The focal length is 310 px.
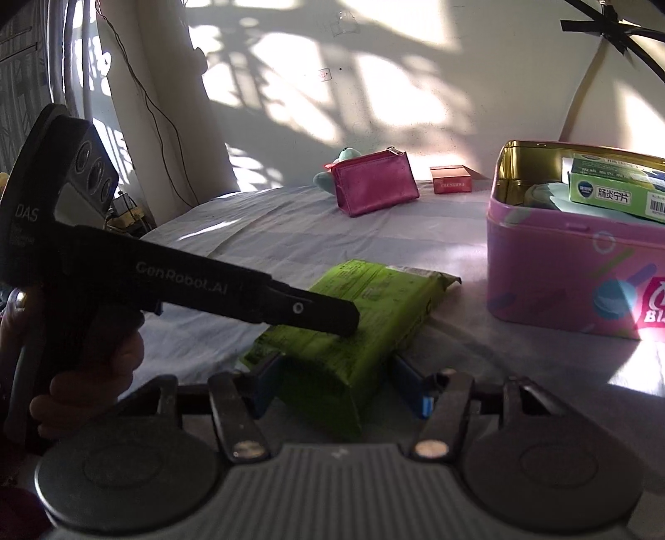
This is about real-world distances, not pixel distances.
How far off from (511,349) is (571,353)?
0.037 metres

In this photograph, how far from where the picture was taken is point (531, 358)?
5.51 inches

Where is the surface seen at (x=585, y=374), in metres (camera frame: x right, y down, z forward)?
(0.127, 0.046, 0.118)

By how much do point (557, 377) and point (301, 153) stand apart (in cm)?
60.0

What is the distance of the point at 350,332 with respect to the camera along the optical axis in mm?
134

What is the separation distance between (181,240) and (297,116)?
32.7 cm

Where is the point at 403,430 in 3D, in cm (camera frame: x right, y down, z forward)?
(2.7, 6.3, 12.2)

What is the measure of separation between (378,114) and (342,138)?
0.295ft

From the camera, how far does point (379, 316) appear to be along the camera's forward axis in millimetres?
146

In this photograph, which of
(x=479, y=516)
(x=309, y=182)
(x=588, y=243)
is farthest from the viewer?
(x=309, y=182)

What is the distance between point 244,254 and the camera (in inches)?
14.09

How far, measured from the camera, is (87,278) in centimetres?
8.7

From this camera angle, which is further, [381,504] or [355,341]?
[355,341]

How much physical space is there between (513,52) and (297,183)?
1.657ft

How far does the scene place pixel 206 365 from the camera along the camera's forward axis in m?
0.201

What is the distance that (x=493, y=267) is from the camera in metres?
0.162

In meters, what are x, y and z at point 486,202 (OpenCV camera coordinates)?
(0.179, -0.103, 0.342)

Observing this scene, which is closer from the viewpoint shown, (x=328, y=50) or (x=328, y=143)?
(x=328, y=50)

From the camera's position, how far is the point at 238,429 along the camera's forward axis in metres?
0.063

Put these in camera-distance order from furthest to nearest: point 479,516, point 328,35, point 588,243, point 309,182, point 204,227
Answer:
point 309,182, point 204,227, point 328,35, point 588,243, point 479,516

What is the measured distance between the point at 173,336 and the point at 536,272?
0.905ft

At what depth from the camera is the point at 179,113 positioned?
2.260ft
